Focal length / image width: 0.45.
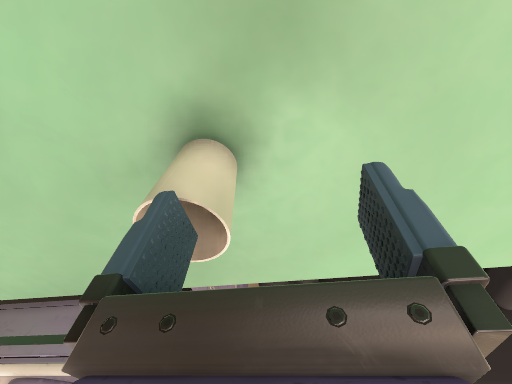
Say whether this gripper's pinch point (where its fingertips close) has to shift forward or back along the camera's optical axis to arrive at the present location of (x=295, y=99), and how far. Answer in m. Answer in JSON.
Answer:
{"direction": "forward", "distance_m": 0.063}

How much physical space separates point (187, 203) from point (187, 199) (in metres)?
0.084

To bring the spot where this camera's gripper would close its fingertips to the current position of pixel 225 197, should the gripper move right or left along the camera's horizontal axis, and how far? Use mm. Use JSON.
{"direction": "left", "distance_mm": 29}

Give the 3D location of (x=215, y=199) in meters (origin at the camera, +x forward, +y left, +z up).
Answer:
(0.162, 0.027, -0.005)

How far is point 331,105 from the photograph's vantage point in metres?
0.196

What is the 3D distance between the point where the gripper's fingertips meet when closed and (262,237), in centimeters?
18.1

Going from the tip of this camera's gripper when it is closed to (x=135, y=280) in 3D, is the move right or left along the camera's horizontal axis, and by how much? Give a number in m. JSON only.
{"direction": "left", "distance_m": 0.052}

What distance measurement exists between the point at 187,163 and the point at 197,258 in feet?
0.246

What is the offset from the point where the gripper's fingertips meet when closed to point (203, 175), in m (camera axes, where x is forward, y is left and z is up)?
(0.041, 0.044, 0.019)

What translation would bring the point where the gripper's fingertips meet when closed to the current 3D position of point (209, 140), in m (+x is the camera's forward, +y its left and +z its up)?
(0.085, 0.049, 0.054)

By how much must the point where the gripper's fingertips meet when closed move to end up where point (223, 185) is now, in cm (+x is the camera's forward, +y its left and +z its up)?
(4.9, 3.1, 1.2)

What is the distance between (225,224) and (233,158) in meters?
0.083

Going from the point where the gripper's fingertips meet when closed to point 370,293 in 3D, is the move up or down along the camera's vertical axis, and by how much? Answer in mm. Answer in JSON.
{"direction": "down", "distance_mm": 18}

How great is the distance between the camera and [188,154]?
19.4 cm

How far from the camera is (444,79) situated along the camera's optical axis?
17.9 centimetres

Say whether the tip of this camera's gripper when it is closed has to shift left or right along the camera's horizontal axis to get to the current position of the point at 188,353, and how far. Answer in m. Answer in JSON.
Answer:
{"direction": "left", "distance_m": 0.023}

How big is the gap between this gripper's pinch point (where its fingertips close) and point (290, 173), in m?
0.116

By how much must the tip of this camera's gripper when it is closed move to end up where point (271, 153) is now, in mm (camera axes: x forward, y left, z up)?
(96, -8, 44)

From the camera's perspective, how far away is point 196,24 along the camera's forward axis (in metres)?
0.165

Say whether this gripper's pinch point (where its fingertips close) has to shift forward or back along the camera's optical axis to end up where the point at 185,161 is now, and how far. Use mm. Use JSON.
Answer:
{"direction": "forward", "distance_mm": 53}
